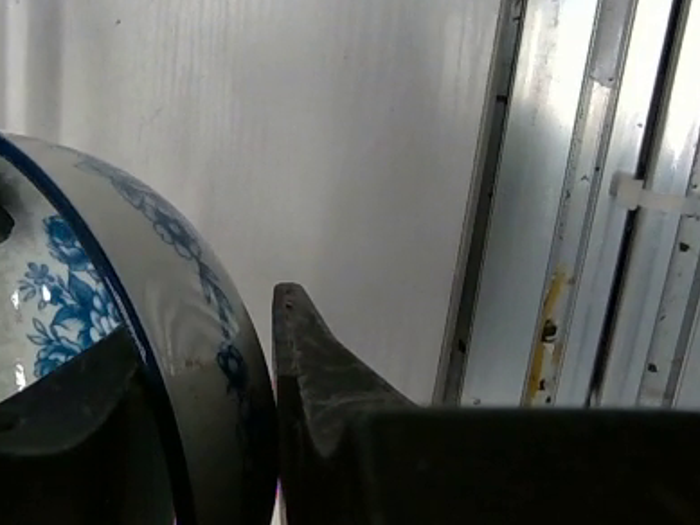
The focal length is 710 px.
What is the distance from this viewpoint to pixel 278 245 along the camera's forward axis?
0.247m

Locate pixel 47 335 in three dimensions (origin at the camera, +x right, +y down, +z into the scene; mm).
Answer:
(-73, 18, 165)

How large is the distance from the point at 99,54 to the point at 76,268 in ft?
0.416

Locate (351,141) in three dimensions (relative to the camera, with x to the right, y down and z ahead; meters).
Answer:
(0.000, -0.039, 0.229)

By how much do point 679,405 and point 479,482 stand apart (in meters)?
0.209

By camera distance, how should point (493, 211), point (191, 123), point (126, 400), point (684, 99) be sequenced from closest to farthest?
point (126, 400) → point (684, 99) → point (493, 211) → point (191, 123)

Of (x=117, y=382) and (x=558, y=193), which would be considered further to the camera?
(x=558, y=193)

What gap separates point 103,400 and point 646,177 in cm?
17.2

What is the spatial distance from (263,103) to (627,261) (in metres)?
0.122

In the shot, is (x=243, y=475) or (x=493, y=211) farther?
(x=493, y=211)

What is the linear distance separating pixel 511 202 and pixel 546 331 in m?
0.042

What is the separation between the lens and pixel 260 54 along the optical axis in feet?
0.757

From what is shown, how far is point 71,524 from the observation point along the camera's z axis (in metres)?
0.063

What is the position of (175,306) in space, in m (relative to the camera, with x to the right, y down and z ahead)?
(-0.025, 0.006, 0.101)

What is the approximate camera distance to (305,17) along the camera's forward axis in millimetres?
222

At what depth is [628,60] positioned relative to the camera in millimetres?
200

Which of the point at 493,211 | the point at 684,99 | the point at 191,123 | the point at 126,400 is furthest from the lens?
the point at 191,123

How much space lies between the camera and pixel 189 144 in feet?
0.814

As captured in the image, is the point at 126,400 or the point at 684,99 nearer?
the point at 126,400

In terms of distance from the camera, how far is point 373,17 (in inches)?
8.49

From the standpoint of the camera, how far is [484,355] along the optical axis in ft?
0.770

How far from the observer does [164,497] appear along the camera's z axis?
11.0cm

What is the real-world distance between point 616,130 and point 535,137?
0.021 m
